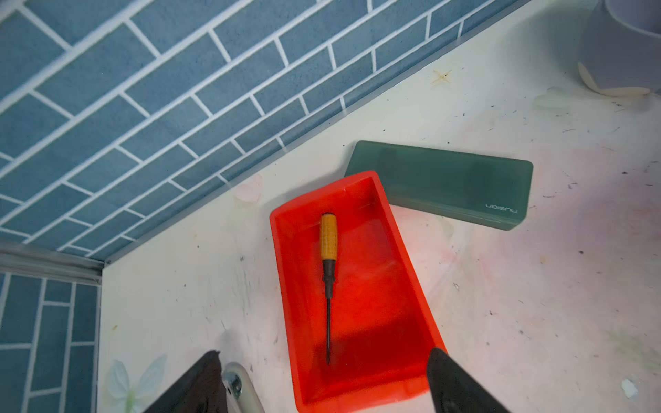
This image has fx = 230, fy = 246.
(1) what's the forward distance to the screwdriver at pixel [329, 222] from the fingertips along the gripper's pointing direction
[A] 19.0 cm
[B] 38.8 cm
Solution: [A]
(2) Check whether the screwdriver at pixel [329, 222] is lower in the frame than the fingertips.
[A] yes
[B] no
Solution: [B]
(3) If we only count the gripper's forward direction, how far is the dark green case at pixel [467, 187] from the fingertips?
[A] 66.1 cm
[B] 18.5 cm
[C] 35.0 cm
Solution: [B]
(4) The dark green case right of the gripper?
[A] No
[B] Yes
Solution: [B]
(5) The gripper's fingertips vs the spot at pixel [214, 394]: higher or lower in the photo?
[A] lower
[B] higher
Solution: [B]
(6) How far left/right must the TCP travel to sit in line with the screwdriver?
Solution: Right by 0.9 cm.
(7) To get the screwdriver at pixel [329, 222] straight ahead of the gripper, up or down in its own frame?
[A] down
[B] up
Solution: [A]
